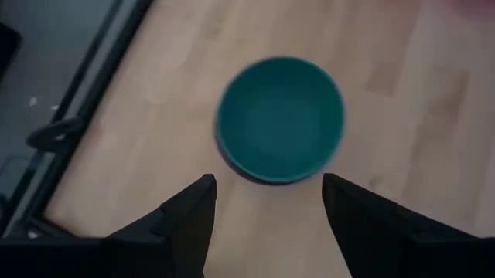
From the camera, how far is the teal bowl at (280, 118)? Use m. No need to be exact. -> 0.33 metres
How far do the fingertips need to slide left or right to match up with the teal bowl? Use m. No need to be exact. -> Right 0.03 metres
